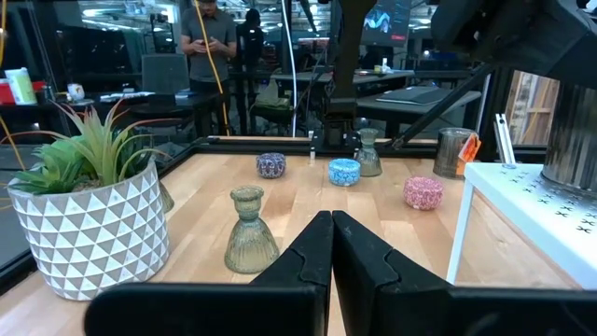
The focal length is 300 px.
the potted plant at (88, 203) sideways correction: left by 21.3 centimetres
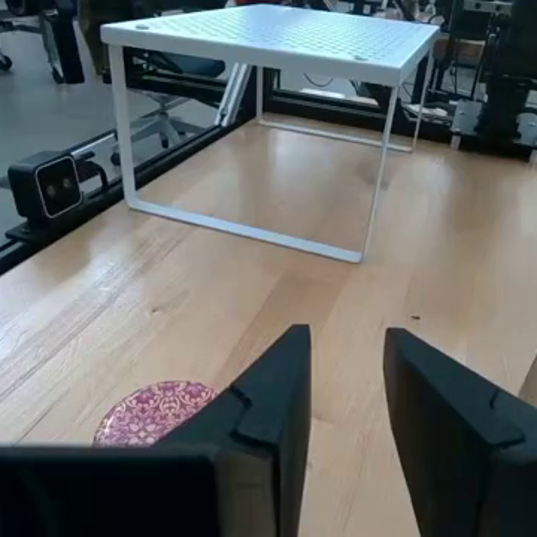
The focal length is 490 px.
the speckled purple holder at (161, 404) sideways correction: left by 7.3 centimetres
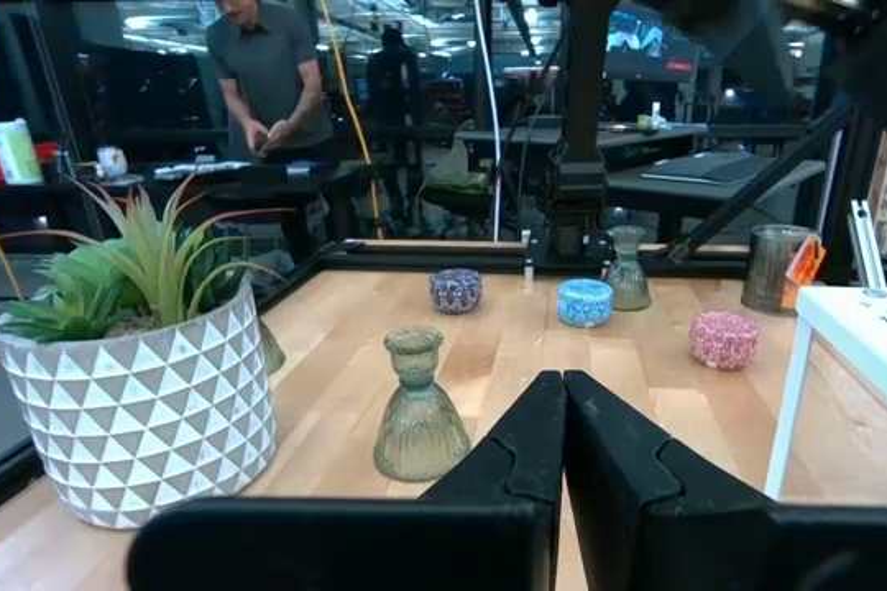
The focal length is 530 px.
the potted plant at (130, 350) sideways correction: left by 21.3 centimetres
